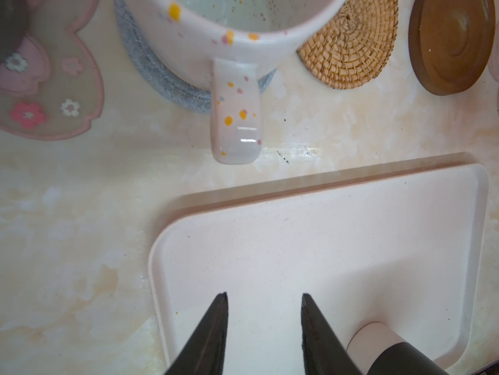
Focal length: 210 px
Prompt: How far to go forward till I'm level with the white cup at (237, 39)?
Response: About 11mm

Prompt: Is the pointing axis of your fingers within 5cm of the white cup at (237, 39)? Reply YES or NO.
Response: NO

